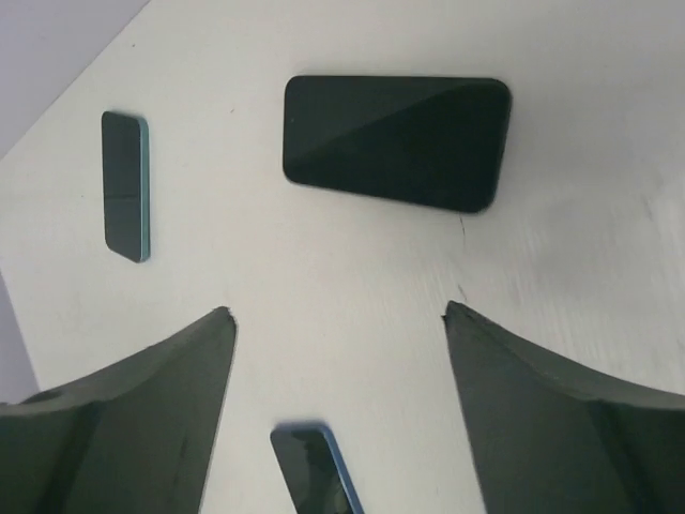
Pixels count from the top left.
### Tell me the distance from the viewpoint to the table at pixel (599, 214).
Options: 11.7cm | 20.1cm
20.1cm

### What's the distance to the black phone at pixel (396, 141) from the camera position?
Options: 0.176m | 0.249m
0.249m

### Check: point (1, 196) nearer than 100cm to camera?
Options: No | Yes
Yes

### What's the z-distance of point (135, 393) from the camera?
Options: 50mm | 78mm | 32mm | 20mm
78mm

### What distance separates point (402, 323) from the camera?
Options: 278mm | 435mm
278mm

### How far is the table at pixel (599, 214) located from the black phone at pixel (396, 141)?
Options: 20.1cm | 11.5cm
11.5cm

